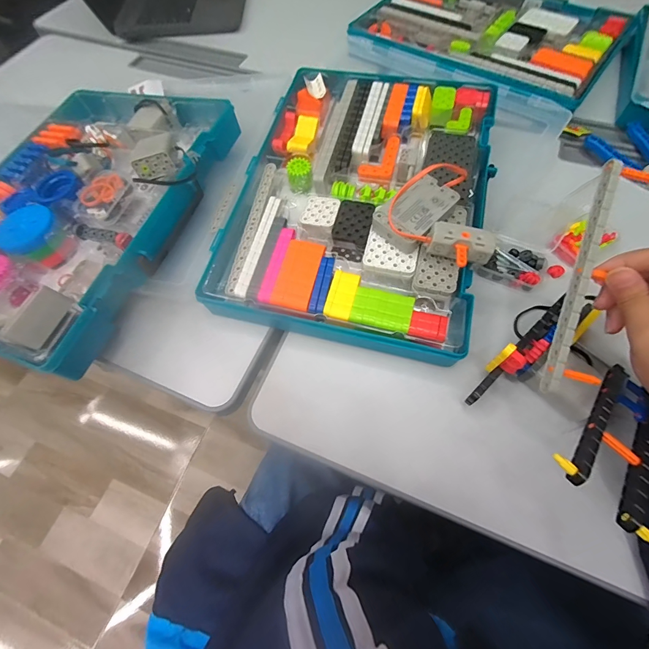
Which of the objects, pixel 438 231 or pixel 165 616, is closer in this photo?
pixel 438 231

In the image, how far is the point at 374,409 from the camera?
0.313 metres

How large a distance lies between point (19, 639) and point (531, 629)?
1.048 m

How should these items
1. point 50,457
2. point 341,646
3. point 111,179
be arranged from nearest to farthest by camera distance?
1. point 341,646
2. point 111,179
3. point 50,457

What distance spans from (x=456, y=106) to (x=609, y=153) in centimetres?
20.0

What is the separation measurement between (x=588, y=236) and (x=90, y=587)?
3.651 feet

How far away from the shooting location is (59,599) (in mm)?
766

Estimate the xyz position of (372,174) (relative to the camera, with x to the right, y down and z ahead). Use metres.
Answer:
(0.053, -0.167, 0.378)

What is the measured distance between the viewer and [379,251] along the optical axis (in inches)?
13.11

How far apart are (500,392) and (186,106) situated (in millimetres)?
488

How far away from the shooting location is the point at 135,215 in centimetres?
39.5

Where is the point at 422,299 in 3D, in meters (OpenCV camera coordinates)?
(0.089, -0.023, 0.311)

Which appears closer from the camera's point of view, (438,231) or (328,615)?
(328,615)

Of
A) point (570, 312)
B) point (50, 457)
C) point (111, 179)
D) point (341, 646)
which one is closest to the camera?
point (341, 646)

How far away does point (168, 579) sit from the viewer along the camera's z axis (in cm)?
44.0

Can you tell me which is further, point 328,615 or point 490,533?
point 490,533

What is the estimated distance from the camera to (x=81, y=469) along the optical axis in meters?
0.884

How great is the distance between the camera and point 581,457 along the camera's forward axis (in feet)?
0.707

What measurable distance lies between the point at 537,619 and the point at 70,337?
52.0 cm

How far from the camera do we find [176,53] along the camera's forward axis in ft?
1.922

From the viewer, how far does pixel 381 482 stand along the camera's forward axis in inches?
11.28

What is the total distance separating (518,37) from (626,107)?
0.576 ft

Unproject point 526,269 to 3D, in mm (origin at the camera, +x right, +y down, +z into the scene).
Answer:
(212, -58, 357)
